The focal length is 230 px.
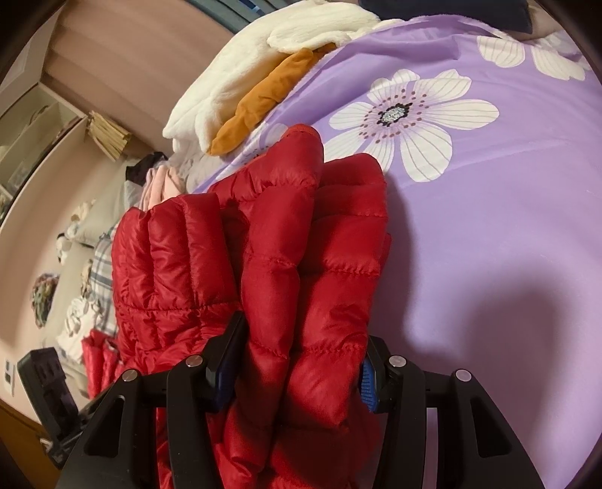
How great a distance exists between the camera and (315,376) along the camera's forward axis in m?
0.08

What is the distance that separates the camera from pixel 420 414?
0.05m

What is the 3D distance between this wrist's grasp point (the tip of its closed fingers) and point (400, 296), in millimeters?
62

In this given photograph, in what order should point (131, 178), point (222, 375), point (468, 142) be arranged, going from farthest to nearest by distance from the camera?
1. point (131, 178)
2. point (468, 142)
3. point (222, 375)

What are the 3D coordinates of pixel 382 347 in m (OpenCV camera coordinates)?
(0.034, 0.037, 0.087)

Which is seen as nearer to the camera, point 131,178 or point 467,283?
point 467,283

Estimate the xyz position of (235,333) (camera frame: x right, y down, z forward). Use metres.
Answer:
(-0.028, 0.032, 0.094)

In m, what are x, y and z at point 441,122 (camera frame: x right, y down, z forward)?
(0.135, -0.132, 0.166)

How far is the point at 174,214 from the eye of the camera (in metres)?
0.13

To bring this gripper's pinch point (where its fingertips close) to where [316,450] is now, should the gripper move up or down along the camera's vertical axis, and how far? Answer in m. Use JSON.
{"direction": "down", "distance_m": 0.042}

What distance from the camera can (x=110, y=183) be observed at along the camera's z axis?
1034mm

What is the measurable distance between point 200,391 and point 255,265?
0.184 feet

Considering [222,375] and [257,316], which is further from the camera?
[257,316]

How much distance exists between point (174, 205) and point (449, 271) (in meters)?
0.17

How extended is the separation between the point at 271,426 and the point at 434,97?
32.2cm

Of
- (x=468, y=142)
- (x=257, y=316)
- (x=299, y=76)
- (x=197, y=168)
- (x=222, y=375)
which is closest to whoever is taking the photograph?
(x=222, y=375)

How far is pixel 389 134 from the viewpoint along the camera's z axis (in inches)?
8.32

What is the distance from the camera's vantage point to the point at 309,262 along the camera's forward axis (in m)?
0.11

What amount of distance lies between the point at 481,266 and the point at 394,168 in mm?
121

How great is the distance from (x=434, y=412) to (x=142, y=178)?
153.5 cm

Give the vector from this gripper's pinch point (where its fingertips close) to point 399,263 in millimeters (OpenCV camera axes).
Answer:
(64, -34, 17)

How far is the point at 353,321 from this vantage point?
0.302ft

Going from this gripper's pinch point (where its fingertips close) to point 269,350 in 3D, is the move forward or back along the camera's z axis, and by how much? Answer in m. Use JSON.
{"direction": "back", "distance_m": 0.040}

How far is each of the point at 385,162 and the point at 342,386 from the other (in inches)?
7.65

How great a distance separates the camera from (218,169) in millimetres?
494

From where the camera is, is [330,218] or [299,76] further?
[299,76]

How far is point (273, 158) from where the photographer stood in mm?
113
